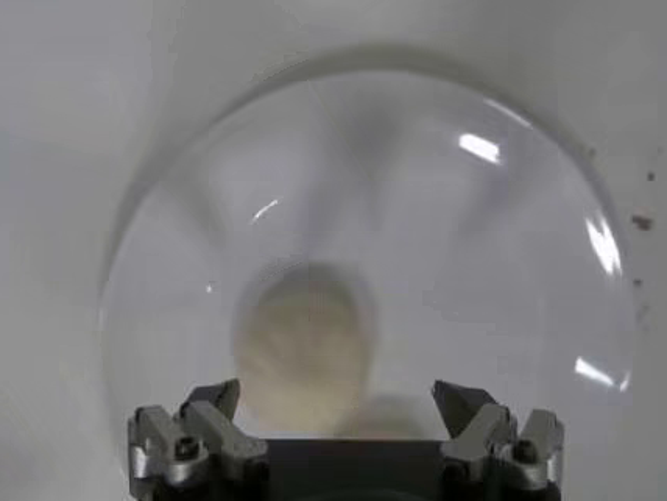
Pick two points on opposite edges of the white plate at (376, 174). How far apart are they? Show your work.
Real size ≈ 30.6 cm
Edges: (130, 226), (633, 333)
Size in pixels = √((633 − 130)² + (333 − 226)²) = 514 px
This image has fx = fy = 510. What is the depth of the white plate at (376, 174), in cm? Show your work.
Distance = focal length × real size / size in pixels = 510 × 30.6 / 514 = 30.4 cm
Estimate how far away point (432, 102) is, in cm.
29.0
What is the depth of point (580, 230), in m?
0.30
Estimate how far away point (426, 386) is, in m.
0.33
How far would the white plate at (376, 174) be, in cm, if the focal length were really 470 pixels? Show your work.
Distance = focal length × real size / size in pixels = 470 × 30.6 / 514 = 28.0 cm
